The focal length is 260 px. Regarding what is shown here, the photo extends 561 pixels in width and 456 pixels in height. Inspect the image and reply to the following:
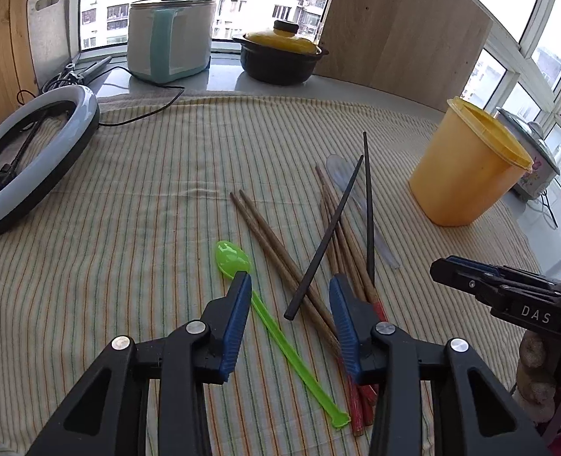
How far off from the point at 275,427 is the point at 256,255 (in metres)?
0.14

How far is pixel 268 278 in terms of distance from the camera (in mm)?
200

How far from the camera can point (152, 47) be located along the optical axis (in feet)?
0.90

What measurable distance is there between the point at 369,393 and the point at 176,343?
0.489 ft

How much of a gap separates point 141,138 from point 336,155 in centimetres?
25.0

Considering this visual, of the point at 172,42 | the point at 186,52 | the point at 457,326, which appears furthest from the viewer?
the point at 186,52

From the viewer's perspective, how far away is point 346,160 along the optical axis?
1.053 ft

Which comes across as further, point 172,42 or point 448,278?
point 172,42

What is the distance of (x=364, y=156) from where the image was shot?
33.4 cm

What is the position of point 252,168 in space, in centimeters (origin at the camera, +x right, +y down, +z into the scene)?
(-3.0, -6.5, 27.1)

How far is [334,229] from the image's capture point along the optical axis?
238 millimetres

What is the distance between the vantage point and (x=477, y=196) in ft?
0.77

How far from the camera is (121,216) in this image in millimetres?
197

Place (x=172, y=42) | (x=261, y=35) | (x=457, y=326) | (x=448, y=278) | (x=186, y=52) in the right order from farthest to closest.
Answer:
(x=261, y=35) > (x=186, y=52) > (x=172, y=42) > (x=457, y=326) > (x=448, y=278)

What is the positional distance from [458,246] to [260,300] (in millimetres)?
264

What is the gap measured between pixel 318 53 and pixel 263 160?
0.33m

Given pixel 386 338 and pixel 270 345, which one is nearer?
pixel 386 338

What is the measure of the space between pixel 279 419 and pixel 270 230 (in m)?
0.15

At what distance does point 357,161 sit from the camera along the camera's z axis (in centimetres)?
31.6

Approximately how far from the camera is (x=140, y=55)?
1.012ft

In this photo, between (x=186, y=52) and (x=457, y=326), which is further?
(x=186, y=52)

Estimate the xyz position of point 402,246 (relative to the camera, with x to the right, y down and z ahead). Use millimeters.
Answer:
(132, 21, 254)

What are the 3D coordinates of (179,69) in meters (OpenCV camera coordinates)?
(-0.176, -0.267, 0.349)
